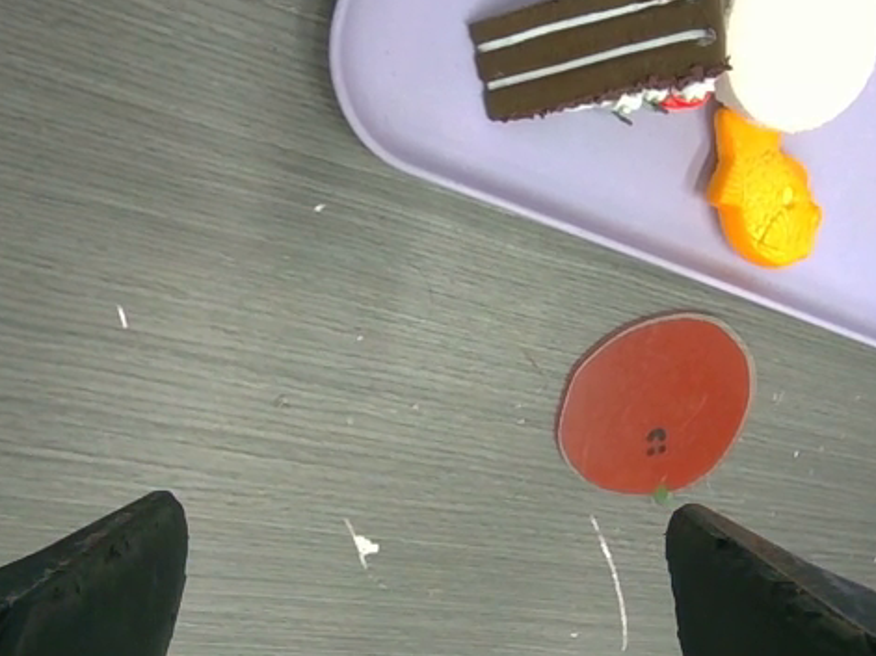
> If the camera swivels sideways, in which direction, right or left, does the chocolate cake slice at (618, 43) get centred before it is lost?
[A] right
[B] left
[A] right
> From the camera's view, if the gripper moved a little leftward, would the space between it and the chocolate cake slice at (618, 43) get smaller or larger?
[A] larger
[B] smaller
[A] larger
